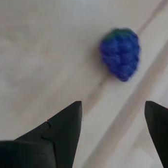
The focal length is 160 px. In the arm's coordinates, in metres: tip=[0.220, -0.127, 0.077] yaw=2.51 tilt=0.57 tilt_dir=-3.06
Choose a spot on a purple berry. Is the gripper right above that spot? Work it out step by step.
Purple berry: pixel (120, 53)
Spot straight below the gripper: (77, 98)
Error right in the picture ≈ 0.034 m
Error up in the picture ≈ 0.050 m
Picture right, in the arm's axes = (cos(yaw), sin(yaw)) = (cos(2.51), sin(2.51)) = (-0.807, 0.590)
Picture up, in the arm's axes = (-sin(yaw), cos(yaw)) = (-0.590, -0.807)
Move = error right * picture right + error up * picture up = 0.034 * (-0.807, 0.590) + 0.050 * (-0.590, -0.807) = (-0.057, -0.020) m
Goal = tip + move = (0.220, -0.127) + (-0.057, -0.020) = (0.163, -0.147) m
Length of the move = sqrt((-0.057)^2 + (-0.020)^2) = 0.060 m
Lined up (within 0.02 m)? 0.060 >= 0.02, so no
